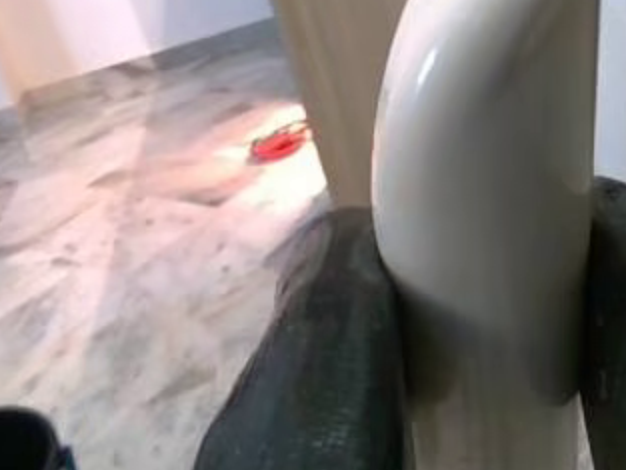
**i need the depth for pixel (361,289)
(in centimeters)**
Around 7.2 centimeters

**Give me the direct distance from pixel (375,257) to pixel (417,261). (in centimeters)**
Around 0.5 centimeters

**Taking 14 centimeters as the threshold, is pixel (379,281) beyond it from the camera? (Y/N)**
N

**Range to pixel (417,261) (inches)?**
Around 2.9 inches

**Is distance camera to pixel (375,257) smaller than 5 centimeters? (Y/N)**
N

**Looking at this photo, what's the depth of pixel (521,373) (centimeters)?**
Around 8.1 centimeters

